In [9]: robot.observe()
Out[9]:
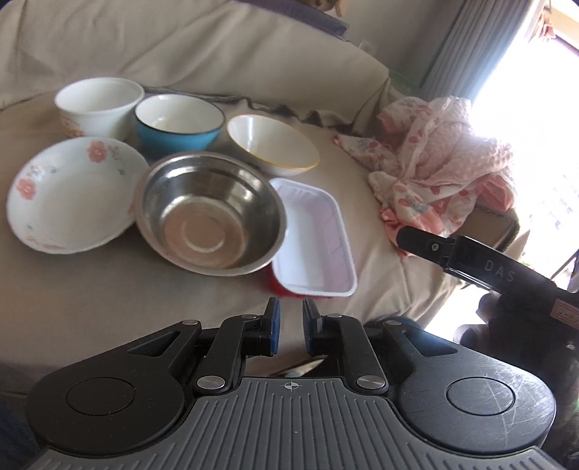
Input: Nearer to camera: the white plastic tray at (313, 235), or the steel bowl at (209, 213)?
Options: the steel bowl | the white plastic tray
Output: the steel bowl
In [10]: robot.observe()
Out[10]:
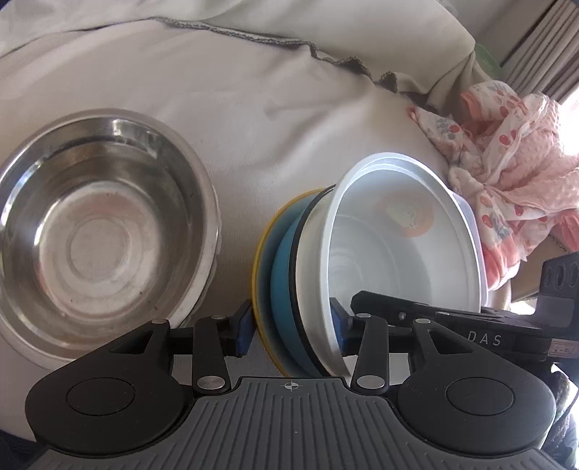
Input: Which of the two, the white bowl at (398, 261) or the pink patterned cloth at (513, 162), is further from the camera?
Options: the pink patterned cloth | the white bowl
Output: the pink patterned cloth
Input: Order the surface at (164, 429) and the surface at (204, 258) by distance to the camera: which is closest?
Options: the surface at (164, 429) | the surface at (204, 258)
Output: the surface at (164, 429)
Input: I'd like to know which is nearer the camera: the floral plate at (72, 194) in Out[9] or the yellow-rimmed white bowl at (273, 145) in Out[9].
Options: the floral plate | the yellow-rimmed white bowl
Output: the floral plate
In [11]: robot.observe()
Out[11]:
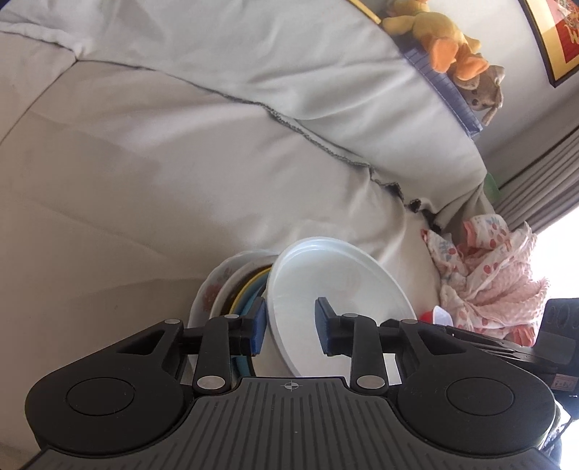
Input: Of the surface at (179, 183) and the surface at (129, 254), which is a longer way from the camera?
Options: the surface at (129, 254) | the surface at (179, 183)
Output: the surface at (179, 183)
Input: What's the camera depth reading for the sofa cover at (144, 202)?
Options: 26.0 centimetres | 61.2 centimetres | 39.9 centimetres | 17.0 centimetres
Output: 26.0 centimetres
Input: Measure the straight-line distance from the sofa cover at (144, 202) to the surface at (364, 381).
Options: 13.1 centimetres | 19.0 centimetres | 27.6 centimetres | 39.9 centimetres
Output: 27.6 centimetres
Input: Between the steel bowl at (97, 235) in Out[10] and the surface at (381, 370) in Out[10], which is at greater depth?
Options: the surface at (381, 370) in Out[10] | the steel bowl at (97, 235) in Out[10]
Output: the steel bowl at (97, 235) in Out[10]
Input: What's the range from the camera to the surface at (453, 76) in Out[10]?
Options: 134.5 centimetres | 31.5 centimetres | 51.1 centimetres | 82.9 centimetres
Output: 51.1 centimetres
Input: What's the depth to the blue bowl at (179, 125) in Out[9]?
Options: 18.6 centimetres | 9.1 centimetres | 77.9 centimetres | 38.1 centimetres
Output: 38.1 centimetres
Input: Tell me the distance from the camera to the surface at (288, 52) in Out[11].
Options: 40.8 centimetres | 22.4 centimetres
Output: 40.8 centimetres
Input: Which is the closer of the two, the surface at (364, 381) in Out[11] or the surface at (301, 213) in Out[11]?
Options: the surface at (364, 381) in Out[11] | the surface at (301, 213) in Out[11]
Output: the surface at (364, 381) in Out[11]
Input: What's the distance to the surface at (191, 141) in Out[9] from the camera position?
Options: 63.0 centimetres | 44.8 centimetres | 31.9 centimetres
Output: 31.9 centimetres
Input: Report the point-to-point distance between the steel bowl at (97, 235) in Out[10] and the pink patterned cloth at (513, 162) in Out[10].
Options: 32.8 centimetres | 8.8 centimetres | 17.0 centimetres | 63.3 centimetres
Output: 63.3 centimetres
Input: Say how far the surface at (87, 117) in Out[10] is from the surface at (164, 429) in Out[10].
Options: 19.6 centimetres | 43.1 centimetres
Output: 19.6 centimetres
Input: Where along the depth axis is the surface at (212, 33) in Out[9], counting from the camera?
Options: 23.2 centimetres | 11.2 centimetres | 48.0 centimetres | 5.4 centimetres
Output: 48.0 centimetres
